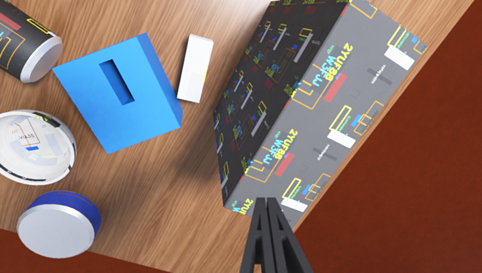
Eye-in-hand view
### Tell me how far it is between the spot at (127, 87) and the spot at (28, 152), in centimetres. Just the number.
14.4

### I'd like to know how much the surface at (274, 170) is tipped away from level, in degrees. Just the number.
0

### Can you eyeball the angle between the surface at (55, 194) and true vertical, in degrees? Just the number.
0

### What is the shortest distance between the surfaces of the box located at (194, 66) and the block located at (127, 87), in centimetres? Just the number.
0.5

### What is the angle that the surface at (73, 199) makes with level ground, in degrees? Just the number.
90

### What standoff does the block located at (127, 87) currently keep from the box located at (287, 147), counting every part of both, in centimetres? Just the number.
3.5

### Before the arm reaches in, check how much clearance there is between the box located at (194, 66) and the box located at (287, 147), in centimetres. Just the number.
2.3

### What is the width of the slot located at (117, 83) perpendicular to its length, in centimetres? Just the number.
1.3

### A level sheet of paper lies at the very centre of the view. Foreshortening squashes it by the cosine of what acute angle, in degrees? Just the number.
26

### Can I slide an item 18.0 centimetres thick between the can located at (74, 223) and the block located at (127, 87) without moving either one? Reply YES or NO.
NO

